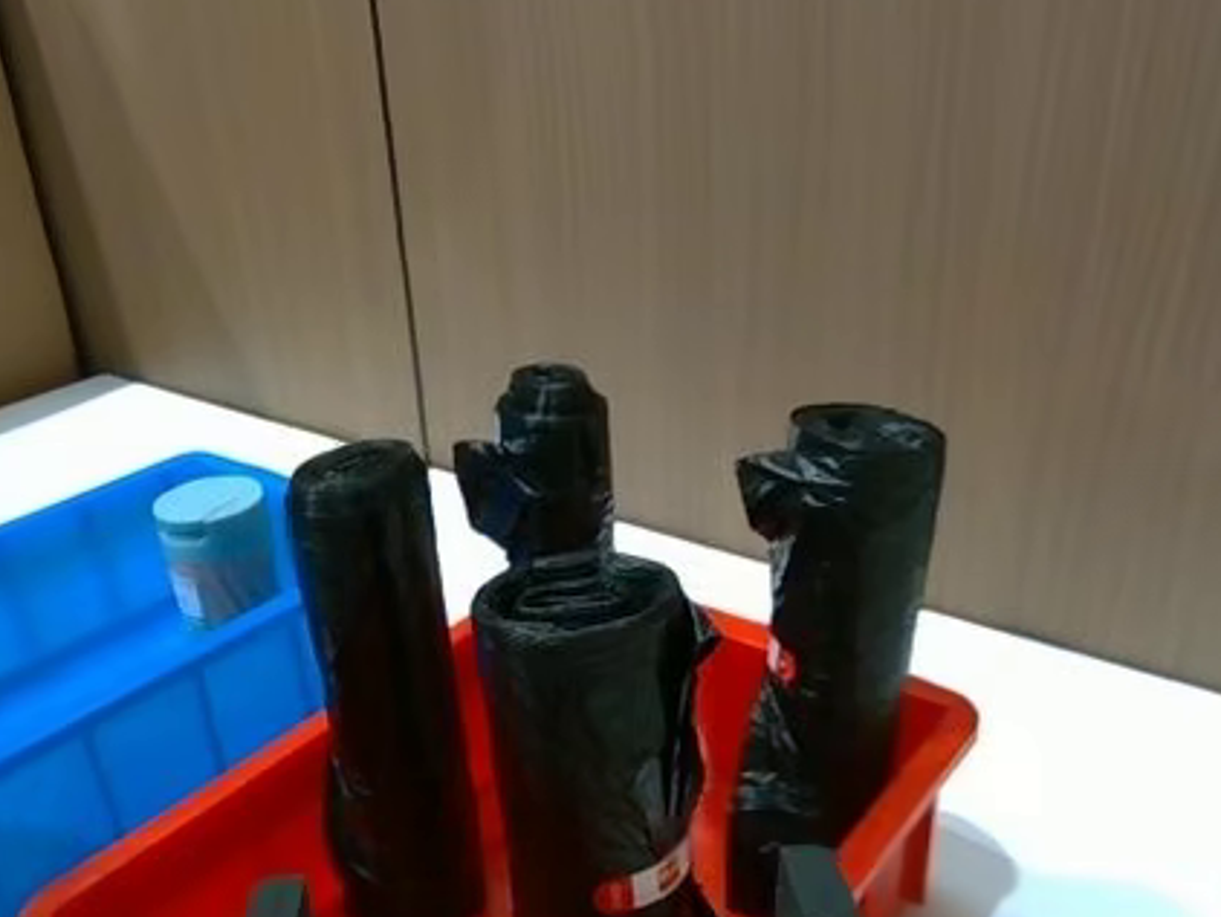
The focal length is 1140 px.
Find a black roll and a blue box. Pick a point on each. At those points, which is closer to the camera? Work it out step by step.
Black roll: pixel (360, 516), depth ≈ 31.1 cm
Blue box: pixel (7, 698), depth ≈ 52.5 cm
Compare the depths: 31.1 < 52.5
Closer: black roll
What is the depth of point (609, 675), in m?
0.241
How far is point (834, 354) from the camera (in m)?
0.529
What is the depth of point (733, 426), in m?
0.582
